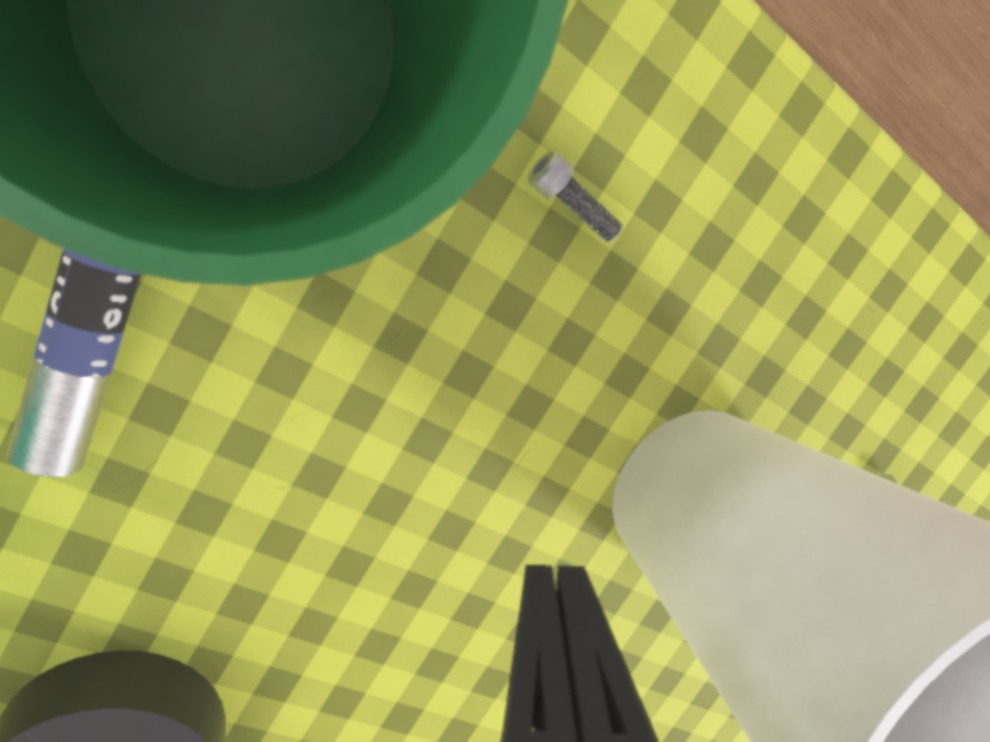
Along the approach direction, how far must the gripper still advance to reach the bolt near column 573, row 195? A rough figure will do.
Estimated 0.09m.
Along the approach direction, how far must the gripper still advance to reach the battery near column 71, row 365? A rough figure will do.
Estimated 0.05m.
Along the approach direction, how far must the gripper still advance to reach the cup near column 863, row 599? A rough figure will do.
Estimated 0.02m.
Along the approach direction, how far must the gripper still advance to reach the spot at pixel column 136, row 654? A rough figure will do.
Estimated 0.05m.
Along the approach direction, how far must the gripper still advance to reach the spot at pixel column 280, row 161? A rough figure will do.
Estimated 0.07m.
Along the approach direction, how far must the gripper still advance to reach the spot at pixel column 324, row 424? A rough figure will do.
Estimated 0.07m.
